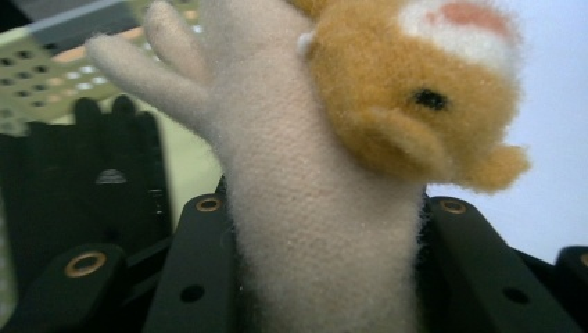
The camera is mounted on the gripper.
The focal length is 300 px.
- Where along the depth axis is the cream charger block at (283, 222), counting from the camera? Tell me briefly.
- This photo doesn't show any cream charger block.
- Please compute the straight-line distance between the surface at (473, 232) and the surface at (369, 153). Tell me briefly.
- My estimate is 3.4 centimetres.
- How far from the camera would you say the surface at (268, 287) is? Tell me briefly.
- Somewhere near 6.6 centimetres.
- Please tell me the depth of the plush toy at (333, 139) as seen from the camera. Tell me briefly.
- It's roughly 6.4 centimetres from the lens.
